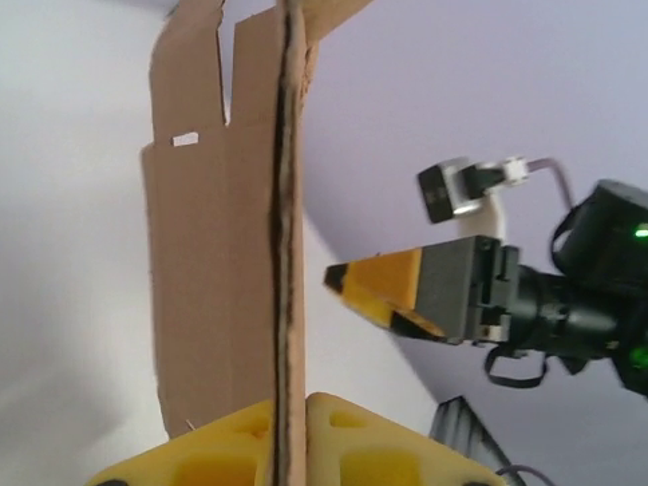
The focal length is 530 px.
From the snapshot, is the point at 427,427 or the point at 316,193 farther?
the point at 316,193

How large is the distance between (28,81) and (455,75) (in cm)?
50.7

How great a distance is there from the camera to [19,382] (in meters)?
0.309

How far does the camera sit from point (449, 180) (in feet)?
1.312

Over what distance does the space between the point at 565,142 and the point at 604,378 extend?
32.8 cm

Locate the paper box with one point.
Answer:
[220, 245]

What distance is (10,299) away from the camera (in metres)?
0.331

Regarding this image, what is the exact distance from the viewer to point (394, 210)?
2.517 feet

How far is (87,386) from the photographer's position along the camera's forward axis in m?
0.344

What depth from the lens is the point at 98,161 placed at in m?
0.469

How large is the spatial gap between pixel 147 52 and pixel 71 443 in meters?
0.497

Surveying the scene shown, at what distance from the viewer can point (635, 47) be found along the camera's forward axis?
0.634 metres

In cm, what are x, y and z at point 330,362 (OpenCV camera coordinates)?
(0.6, 13.4, 59.6)

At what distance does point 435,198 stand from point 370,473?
1.162ft

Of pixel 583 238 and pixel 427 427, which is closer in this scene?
pixel 583 238

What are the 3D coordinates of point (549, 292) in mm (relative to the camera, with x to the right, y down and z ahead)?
(153, 34, 367)

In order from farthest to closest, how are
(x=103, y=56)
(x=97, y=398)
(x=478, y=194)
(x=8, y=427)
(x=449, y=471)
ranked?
(x=103, y=56), (x=478, y=194), (x=97, y=398), (x=8, y=427), (x=449, y=471)

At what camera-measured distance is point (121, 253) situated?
1.416ft
